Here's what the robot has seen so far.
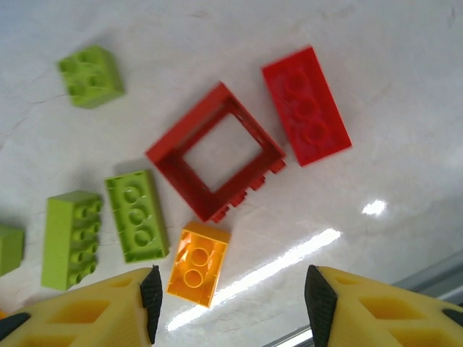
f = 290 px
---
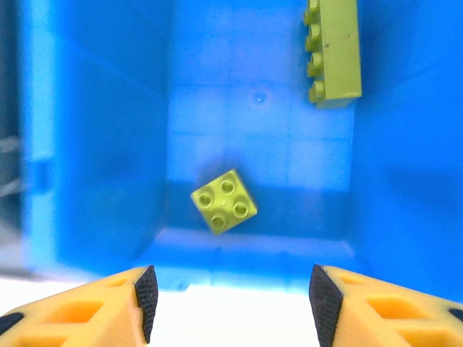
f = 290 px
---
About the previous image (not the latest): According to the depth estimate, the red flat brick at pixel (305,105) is 167 mm from the camera.
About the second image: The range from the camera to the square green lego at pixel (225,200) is 180 mm.
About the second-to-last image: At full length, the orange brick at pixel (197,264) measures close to 51 mm.
